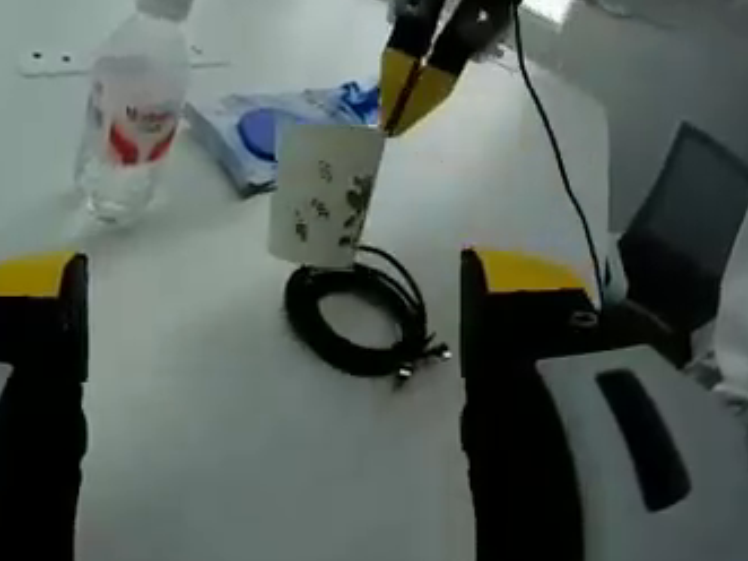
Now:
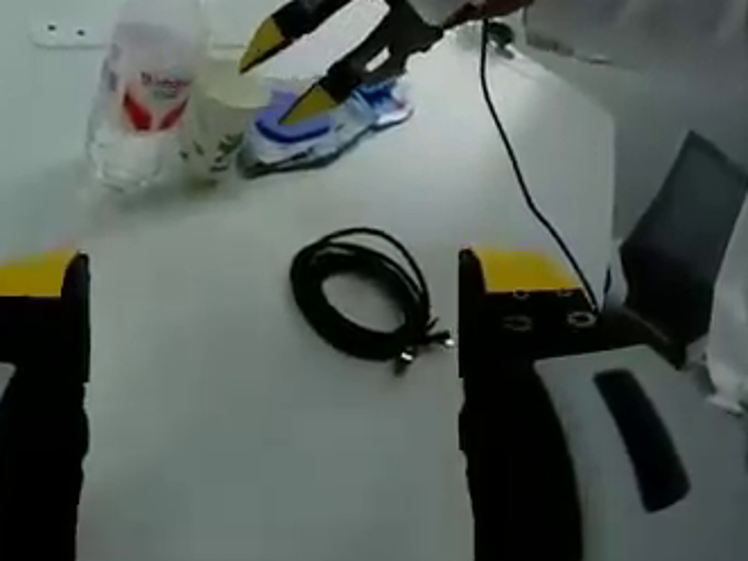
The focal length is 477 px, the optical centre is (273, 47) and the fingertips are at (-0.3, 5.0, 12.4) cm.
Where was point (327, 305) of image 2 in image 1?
[324, 324]
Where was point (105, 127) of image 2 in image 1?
[93, 161]
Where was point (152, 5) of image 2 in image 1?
[134, 37]
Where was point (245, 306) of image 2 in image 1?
[240, 327]
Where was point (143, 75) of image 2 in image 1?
[128, 110]
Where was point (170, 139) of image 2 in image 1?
[158, 170]
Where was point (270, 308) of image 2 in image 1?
[265, 329]
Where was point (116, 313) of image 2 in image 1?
[110, 335]
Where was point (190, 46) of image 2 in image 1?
[173, 78]
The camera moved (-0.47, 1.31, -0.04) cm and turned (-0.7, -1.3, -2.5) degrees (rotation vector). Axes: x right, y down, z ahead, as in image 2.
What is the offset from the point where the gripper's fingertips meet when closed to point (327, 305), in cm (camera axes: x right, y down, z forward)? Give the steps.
Same point in image 1: (324, 324)
Lens distortion: too large to triangulate
Estimated depth: about 27.9 cm
Right of the camera: about 3.6 cm
Down from the camera: about 16.9 cm
From the fingertips = (right, down, depth) - fingertips = (3.6, 16.9, 27.9) - (-0.3, 5.0, 12.4) = (3.9, 11.9, 15.5) cm
Would the fingertips close on that exact spot? no
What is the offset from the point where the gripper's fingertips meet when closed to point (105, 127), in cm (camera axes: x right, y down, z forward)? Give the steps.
Same point in image 1: (93, 161)
Lens distortion: too large to triangulate
Estimated depth: about 29.1 cm
Right of the camera: about -10.9 cm
Down from the camera: about 5.2 cm
From the fingertips = (right, down, depth) - fingertips = (-10.9, 5.2, 29.1) - (-0.3, 5.0, 12.4) = (-10.6, 0.2, 16.7) cm
Would the fingertips close on that exact spot? no
